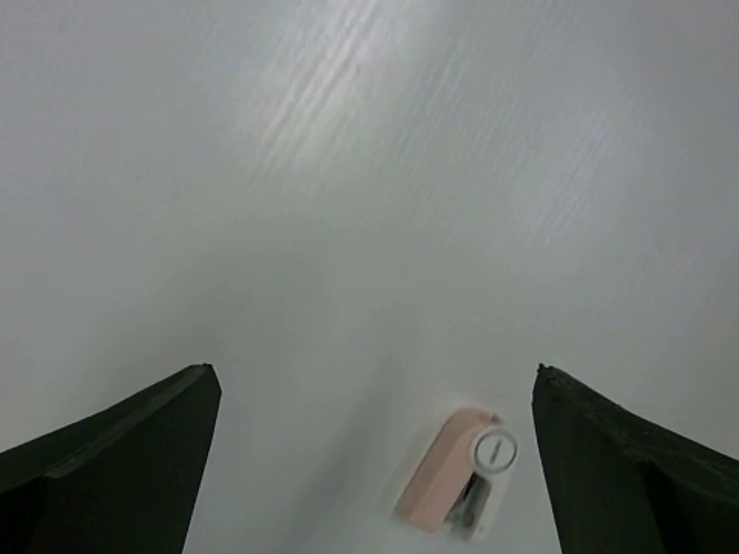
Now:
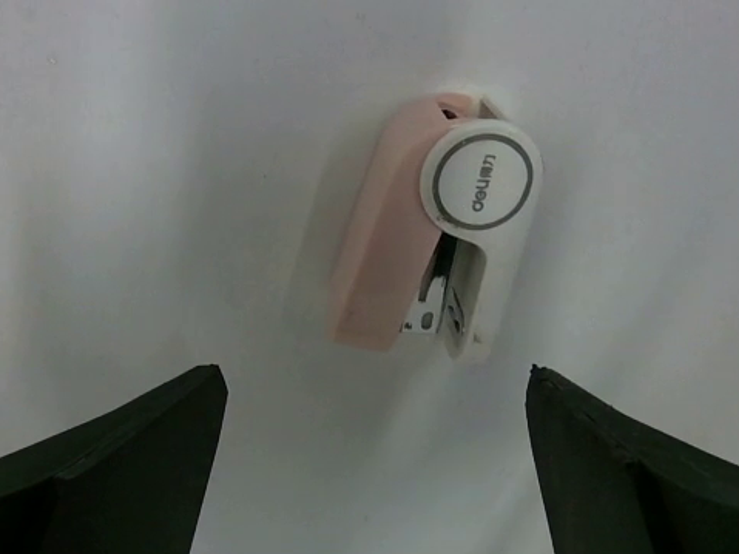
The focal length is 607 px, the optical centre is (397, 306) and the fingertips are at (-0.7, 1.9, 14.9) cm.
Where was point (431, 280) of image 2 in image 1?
[462, 498]
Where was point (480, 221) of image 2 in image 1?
[492, 468]
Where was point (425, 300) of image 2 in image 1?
[457, 507]
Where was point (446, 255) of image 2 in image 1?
[470, 485]
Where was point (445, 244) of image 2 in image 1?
[472, 480]
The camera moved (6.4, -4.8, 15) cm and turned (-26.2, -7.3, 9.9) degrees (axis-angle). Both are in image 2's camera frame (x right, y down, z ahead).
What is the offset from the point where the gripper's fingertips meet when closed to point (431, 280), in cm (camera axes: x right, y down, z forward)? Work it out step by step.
Same point in image 1: (462, 498)
Lens distortion: small
Without the rotation = (462, 498) rotated by (26.2, 7.3, -9.9) degrees = (547, 195)
Parallax in x = 547 - 431 = 116 px
Pixels from centre = 547 - 397 = 150 px
Depth = (focal length * move right - pixels from centre * move ahead) / parallax = (607 * 6.4 - 150 * 15) / 116 = (3884.8 - 2250) / 116 = 1634.8 / 116 = 14.1 cm
Right of the camera = (x - centre x) * depth / focal length = (431 - 397) * 14.1 / 607 = 0.8 cm
Down from the camera = (y - centre y) * depth / focal length = (280 - 306) * 14.1 / 607 = -0.6 cm
From the fingertips = (right, down, depth) - fingertips = (0.8, -0.6, 14.1) - (-0.7, 1.9, 14.9) = (1.5, -2.5, -0.8) cm
Between the fingers? no
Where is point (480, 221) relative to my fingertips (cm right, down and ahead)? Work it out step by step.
Same point in image 1: (492, 468)
Lens distortion: small
Without the rotation = (492, 468) rotated by (26.2, 7.3, -9.9) degrees = (576, 160)
Parallax in x = 576 - 480 = 96 px
Pixels from centre = 576 - 397 = 179 px
Depth = (focal length * move right - pixels from centre * move ahead) / parallax = (607 * 6.4 - 179 * 15) / 96 = (3884.8 - 2685) / 96 = 1199.8 / 96 = 12.5 cm
Right of the camera = (x - centre x) * depth / focal length = (480 - 397) * 12.5 / 607 = 1.7 cm
Down from the camera = (y - centre y) * depth / focal length = (221 - 306) * 12.5 / 607 = -1.8 cm
From the fingertips = (right, down, depth) - fingertips = (1.7, -1.8, 12.5) - (-0.7, 1.9, 14.9) = (2.4, -3.7, -2.4) cm
Between the fingers? no
